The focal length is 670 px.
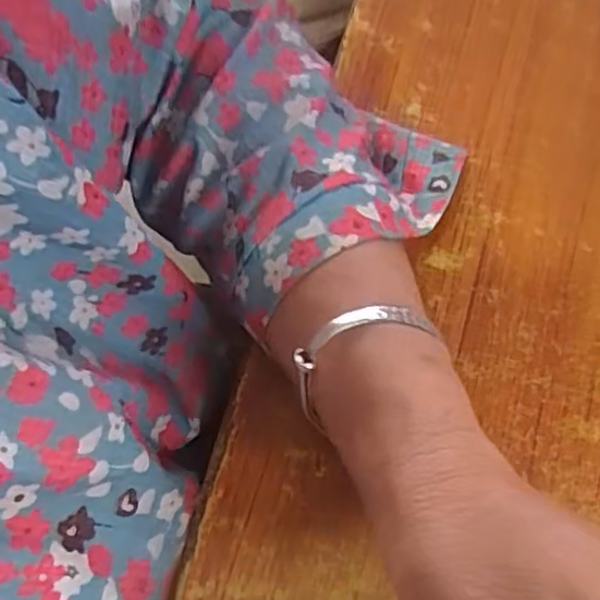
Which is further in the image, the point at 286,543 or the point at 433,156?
the point at 433,156

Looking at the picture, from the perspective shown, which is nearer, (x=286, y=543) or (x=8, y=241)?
(x=8, y=241)

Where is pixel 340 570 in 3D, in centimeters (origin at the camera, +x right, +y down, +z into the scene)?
(1.6, 10.7, 25.0)

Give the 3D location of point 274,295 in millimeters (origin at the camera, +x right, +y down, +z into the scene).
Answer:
(-6, 1, 233)

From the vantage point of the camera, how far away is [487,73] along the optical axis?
336mm

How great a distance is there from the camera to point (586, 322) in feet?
0.909

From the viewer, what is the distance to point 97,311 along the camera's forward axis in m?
0.251

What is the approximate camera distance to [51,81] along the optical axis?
0.687 feet

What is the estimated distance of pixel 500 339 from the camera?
280 mm

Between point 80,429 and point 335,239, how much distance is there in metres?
0.099

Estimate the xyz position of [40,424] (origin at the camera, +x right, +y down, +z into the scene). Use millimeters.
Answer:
(-72, 38, 203)

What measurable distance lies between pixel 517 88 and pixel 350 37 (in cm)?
8.4

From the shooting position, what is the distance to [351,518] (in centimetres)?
25.8

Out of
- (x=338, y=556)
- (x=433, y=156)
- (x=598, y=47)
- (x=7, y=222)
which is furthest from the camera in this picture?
(x=598, y=47)

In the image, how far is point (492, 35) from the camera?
0.346 metres

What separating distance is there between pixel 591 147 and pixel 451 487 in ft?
0.689

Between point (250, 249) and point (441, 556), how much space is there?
0.128m

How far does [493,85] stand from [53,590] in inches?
11.07

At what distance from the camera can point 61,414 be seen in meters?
0.207

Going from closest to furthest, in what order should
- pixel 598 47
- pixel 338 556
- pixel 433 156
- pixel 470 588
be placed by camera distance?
pixel 470 588
pixel 338 556
pixel 433 156
pixel 598 47

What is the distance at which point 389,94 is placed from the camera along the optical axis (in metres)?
0.343

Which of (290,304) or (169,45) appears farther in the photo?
(169,45)

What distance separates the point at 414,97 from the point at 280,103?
4.11 inches
